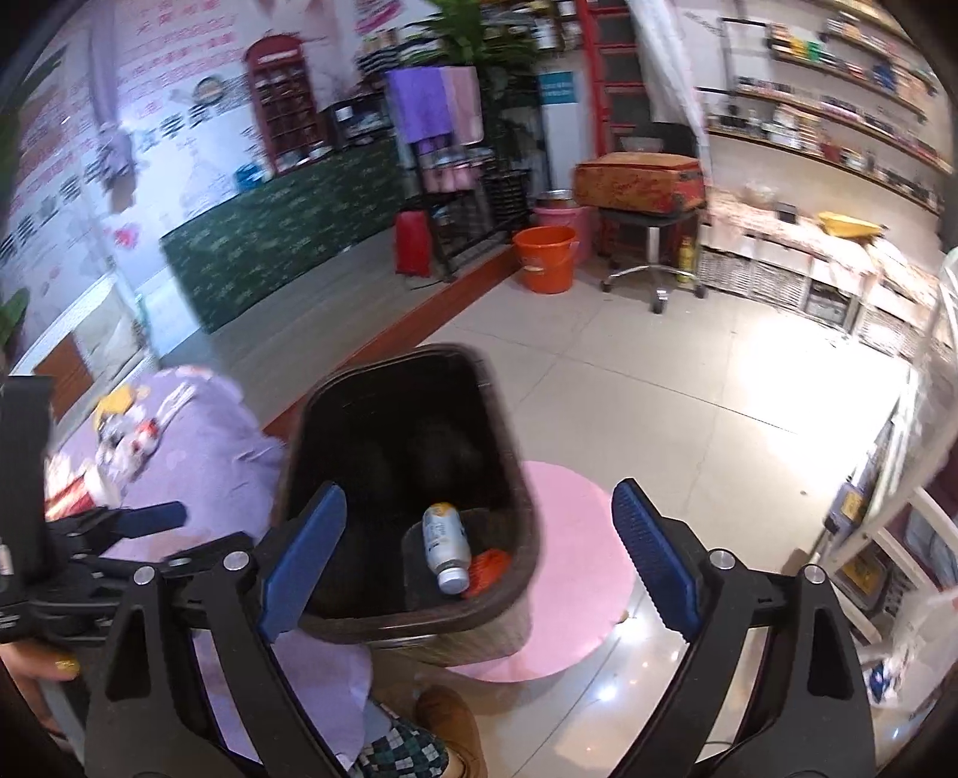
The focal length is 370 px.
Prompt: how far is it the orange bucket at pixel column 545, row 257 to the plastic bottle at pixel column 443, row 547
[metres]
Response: 1.372 metres

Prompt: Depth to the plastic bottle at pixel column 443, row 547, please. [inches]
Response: 17.7 inches

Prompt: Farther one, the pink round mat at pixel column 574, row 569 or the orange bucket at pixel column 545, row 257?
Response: The orange bucket

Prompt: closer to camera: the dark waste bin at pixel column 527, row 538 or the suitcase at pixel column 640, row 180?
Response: The dark waste bin

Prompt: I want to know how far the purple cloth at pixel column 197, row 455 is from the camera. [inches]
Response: 10.7 inches

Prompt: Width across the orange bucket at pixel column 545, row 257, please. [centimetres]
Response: 24.9 centimetres

